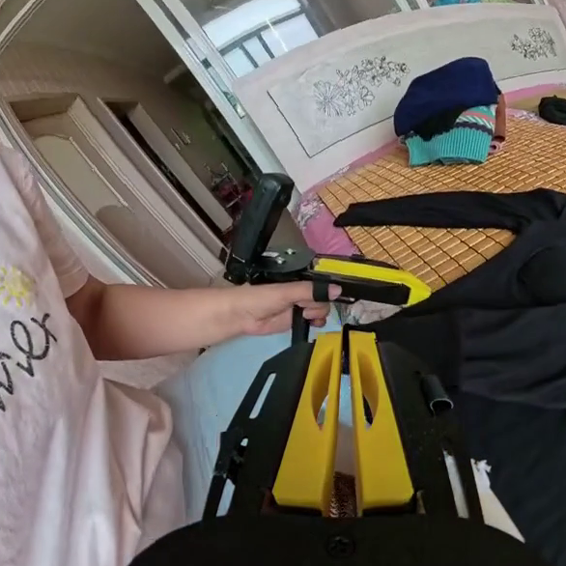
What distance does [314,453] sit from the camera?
62 millimetres

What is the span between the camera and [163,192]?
2.380 metres

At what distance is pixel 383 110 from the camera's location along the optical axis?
3.075 feet

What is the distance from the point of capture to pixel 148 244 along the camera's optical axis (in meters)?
2.039

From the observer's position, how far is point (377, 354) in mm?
95

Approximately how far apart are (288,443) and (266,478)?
12 mm

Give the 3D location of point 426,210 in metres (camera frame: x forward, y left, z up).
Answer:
(0.497, -0.283, 0.160)

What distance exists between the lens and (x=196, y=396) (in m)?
0.359

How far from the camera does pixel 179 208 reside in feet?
8.161

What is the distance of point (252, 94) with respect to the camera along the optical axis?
946mm

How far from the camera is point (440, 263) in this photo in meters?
0.385

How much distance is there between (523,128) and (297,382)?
41.00 inches

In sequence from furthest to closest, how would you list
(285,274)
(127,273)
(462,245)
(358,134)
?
(127,273)
(358,134)
(462,245)
(285,274)

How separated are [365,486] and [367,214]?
637 millimetres

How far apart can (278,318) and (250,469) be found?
8.49 inches

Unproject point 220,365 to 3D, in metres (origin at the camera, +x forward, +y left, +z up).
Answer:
(0.385, 0.095, -0.117)

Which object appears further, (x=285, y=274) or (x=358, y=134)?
(x=358, y=134)

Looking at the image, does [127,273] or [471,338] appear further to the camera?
[127,273]

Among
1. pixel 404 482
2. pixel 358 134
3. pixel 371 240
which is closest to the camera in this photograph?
pixel 404 482

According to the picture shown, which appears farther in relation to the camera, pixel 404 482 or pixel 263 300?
pixel 263 300

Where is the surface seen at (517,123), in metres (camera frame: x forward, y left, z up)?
(0.625, -0.748, 0.608)

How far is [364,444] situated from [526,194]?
579 millimetres

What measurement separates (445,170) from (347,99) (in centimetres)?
56.0
